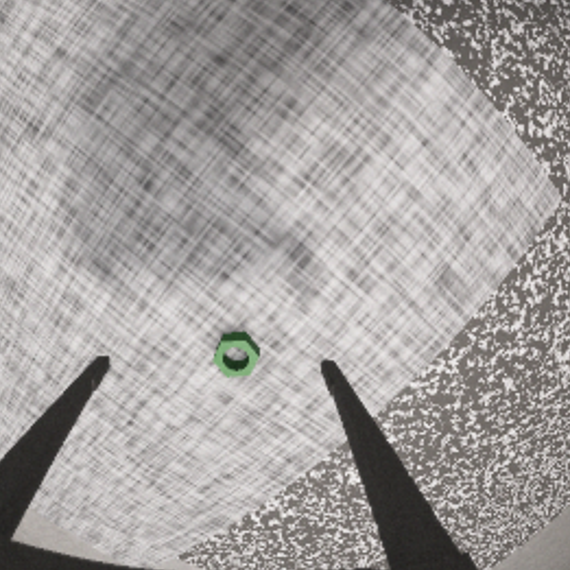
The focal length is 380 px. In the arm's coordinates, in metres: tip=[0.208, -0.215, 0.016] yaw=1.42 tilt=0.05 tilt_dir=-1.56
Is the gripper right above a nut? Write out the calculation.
Nut: pixel (228, 361)
Spot straight below the gripper: (224, 320)
Offset right in the picture ≈ 0.002 m
Offset up in the picture ≈ -0.021 m
Picture right, in the arm's axes = (cos(yaw), sin(yaw)) = (cos(1.42), sin(1.42)) = (0.150, 0.989)
Picture up, in the arm's axes = (-sin(yaw), cos(yaw)) = (-0.989, 0.150)
Move = offset right × picture right + offset up × picture up = 0.002 × (0.150, 0.989) + (-0.021) × (-0.989, 0.150) = (0.021, -0.001) m
Goal = tip + move = (0.208, -0.215) + (0.021, -0.001) = (0.229, -0.216) m
Distance to move = √(0.021² + (-0.001)²) = 0.021 m
Lined up (within 0.02 m)? 0.021 ≥ 0.02, so no
